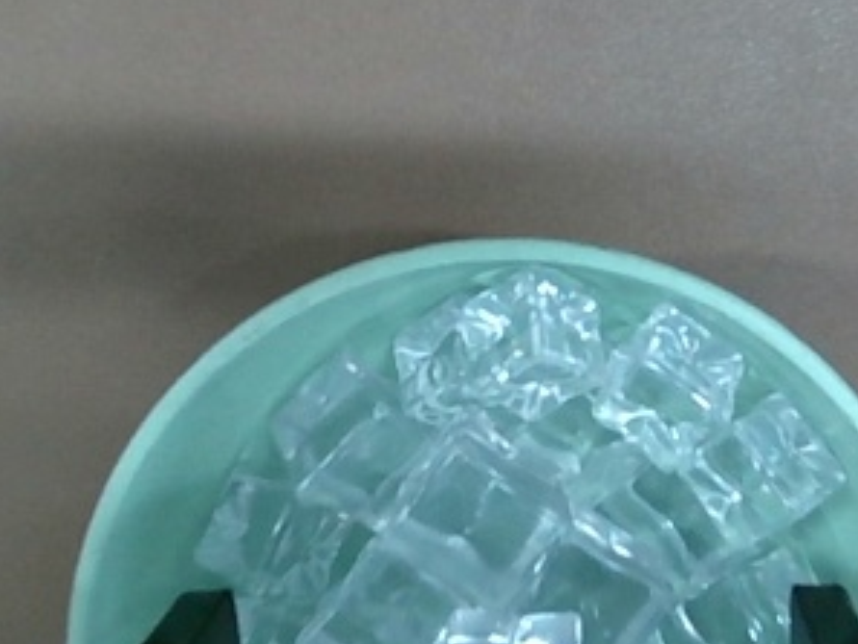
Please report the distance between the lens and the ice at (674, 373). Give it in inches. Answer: 7.0 inches
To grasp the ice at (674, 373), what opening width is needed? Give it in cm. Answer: 2.0 centimetres
